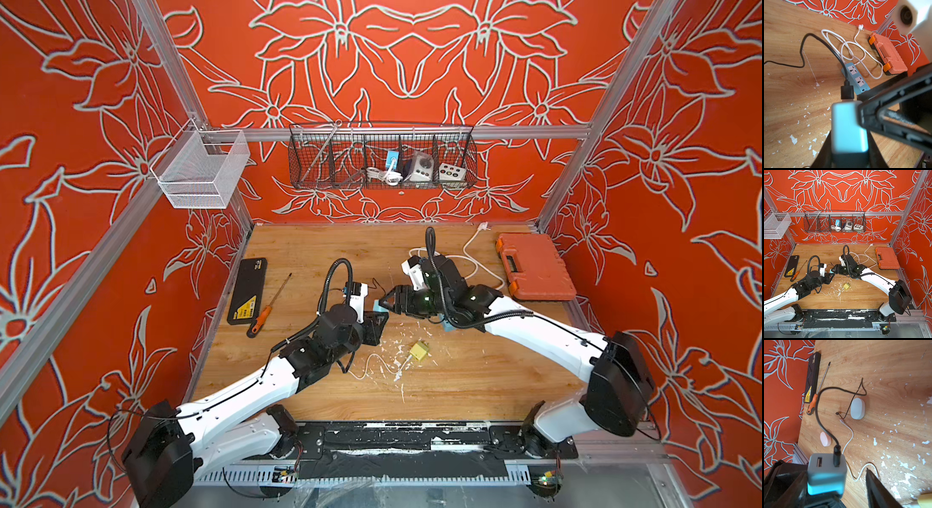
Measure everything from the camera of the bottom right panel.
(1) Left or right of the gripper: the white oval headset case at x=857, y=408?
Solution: right
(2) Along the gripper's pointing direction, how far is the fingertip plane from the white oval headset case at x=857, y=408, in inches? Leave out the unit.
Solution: 8.0
